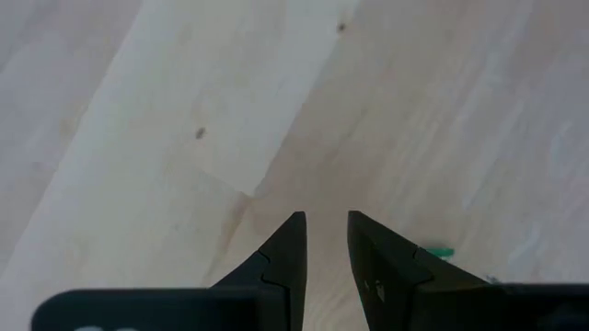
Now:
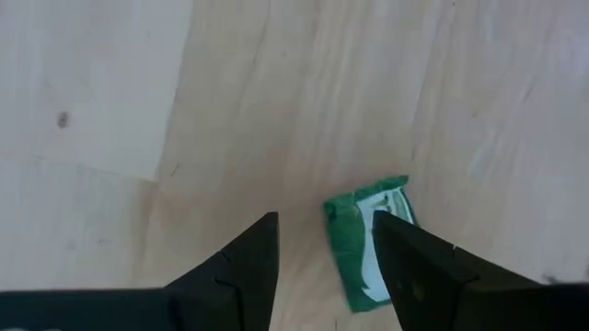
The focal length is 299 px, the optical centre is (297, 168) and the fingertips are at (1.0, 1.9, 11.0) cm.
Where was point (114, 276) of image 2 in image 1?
[198, 261]
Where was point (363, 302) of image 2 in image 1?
out of view
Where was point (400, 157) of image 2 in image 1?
[451, 231]
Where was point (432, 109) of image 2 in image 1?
[487, 200]
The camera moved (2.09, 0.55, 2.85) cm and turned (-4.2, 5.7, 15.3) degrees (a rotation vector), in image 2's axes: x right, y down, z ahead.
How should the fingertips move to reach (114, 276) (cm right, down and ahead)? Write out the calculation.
Same point in image 1: (198, 261)
Lens distortion: small
With the camera's turn undone = (198, 261) rotated by (4.2, -5.7, -15.3) degrees = (193, 267)
Shift in x = 193 - 114 = 79 px
Pixels from centre = 193 - 297 = -104 px
Depth = (focal length * move right - pixels from centre * move ahead) / shift = (299 * 2.09 - (-104) * 2.85) / 79 = (624.91 - (-296.4)) / 79 = 921.31 / 79 = 11.7 cm
Right of the camera = (x - centre x) * depth / focal length = (114 - 297) * 11.7 / 299 = -7.2 cm
Down from the camera = (y - centre y) * depth / focal length = (276 - 168) * 11.7 / 299 = 4.2 cm
From the fingertips = (right, down, depth) - fingertips = (-7.2, 4.2, 11.7) - (1.0, 1.9, 11.0) = (-8.2, 2.3, 0.7) cm
Between the fingers? no
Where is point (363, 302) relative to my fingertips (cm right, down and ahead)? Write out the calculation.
Same point in image 1: out of view, so can't triangulate
Depth ~ 11.2 cm
Right of the camera = (x - centre x) * depth / focal length = (363 - 297) * 11.2 / 299 = 2.5 cm
Down from the camera = (y - centre y) * depth / focal length = (302 - 168) * 11.2 / 299 = 5.0 cm
From the fingertips = (right, down, depth) - fingertips = (2.5, 5.0, 11.2) - (1.0, 1.9, 11.0) = (1.5, 3.1, 0.2) cm
Between the fingers? no
